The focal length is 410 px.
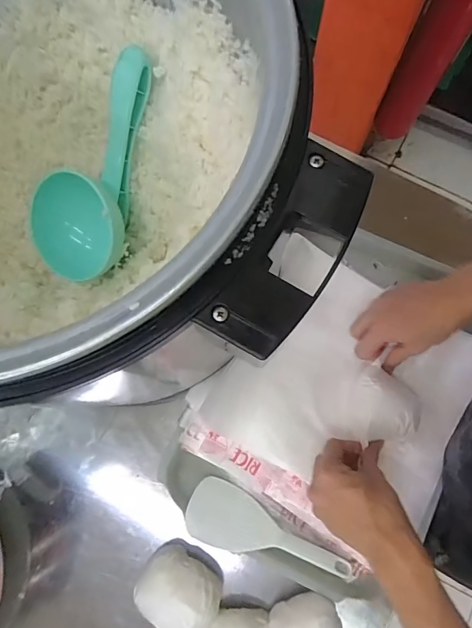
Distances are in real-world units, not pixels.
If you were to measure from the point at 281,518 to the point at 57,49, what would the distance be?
53.1 centimetres

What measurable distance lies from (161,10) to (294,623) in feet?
1.918

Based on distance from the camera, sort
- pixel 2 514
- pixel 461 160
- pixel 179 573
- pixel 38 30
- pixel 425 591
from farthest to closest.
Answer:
pixel 461 160 → pixel 2 514 → pixel 179 573 → pixel 38 30 → pixel 425 591

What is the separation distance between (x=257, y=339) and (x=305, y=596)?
1.236 feet

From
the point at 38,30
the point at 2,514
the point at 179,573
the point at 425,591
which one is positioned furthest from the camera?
the point at 2,514

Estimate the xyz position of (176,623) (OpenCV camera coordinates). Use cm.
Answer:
(-6.1, 32.1, 41.7)

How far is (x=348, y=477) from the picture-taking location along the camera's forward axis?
15.38 inches

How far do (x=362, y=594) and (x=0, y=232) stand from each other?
21.67 inches

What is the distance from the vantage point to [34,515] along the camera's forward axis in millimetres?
513

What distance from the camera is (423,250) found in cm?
56.2

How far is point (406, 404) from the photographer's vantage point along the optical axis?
1.489 ft

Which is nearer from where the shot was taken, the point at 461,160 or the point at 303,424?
the point at 303,424

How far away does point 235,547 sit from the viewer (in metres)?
0.436

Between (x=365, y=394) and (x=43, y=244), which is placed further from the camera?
(x=365, y=394)

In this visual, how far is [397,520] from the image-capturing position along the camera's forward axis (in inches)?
14.28

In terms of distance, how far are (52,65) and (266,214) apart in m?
0.313

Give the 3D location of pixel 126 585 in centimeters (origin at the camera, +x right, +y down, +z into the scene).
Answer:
(-22.3, 55.2, 82.4)

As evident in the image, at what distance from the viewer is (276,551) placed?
43.7 cm

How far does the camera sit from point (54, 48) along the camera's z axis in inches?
14.97

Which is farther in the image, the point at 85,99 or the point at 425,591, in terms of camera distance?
the point at 85,99

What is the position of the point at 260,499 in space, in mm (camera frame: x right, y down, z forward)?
(29, 217, 470)

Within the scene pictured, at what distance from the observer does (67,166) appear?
44.0cm

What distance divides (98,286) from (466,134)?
4.848 feet
